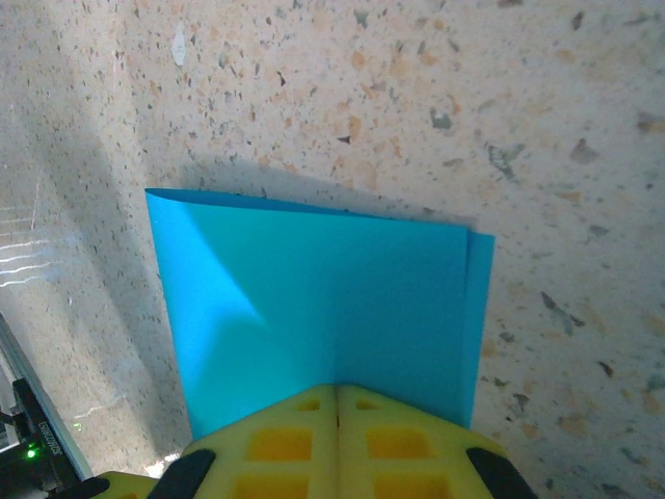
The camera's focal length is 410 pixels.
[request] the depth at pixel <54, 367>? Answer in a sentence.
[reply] Relative to the camera, pixel <54, 367> sits at a depth of 0.302 meters.
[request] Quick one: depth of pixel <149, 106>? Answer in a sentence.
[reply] The camera is separated from pixel <149, 106> by 0.126 meters.
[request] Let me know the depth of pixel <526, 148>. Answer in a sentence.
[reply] In this image, the depth of pixel <526, 148> is roughly 0.057 meters.
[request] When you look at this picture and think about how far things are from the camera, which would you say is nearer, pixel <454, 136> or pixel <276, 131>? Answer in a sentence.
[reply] Out of pixel <454, 136> and pixel <276, 131>, closest to the camera is pixel <454, 136>.
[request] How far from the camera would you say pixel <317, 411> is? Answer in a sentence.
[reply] The range from the camera to pixel <317, 411> is 0.077 meters.
